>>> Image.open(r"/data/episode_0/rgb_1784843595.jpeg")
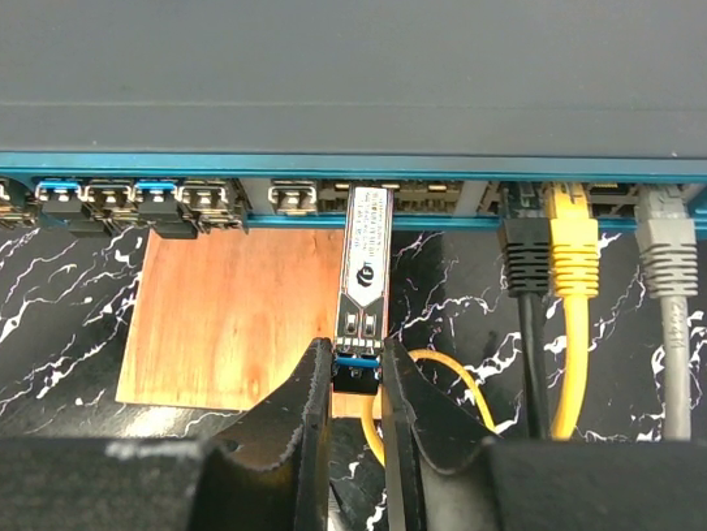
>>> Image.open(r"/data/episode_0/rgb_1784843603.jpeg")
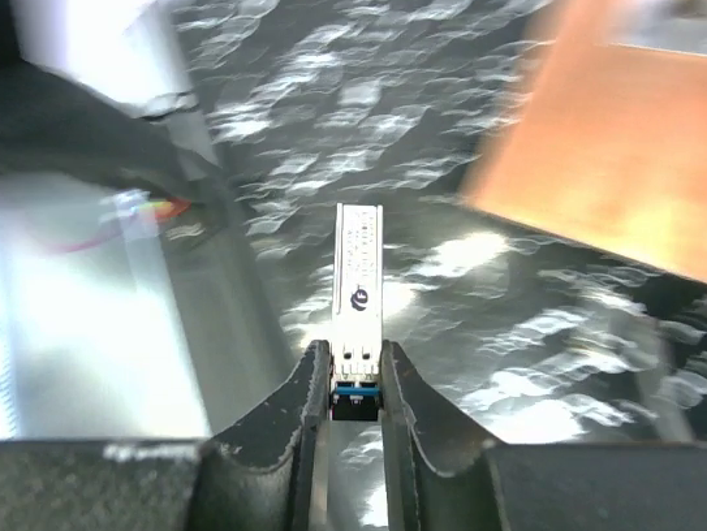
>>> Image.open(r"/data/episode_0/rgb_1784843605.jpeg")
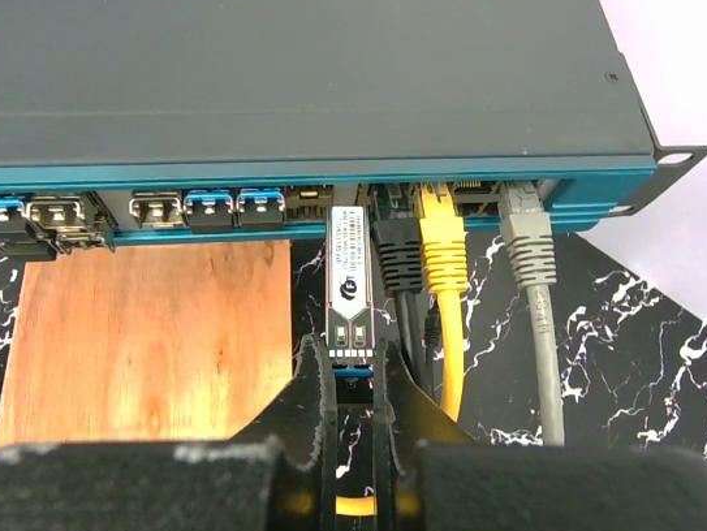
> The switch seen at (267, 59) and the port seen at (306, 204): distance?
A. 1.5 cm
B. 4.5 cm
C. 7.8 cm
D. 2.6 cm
B. 4.5 cm
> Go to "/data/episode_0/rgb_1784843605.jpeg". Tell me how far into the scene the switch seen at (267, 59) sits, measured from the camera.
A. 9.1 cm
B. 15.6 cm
B. 15.6 cm
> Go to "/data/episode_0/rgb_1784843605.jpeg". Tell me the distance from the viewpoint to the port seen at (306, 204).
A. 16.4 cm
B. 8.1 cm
A. 16.4 cm
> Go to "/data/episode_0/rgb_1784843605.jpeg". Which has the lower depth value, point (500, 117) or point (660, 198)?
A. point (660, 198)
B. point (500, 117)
B. point (500, 117)
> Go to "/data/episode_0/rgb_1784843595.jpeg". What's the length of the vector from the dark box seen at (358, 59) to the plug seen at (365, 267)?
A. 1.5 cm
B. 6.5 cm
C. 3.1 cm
B. 6.5 cm
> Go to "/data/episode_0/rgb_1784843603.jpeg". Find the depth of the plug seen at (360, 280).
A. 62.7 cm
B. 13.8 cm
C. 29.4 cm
B. 13.8 cm
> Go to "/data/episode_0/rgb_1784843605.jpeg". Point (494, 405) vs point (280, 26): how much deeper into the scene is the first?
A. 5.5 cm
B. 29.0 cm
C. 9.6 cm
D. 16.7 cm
B. 29.0 cm
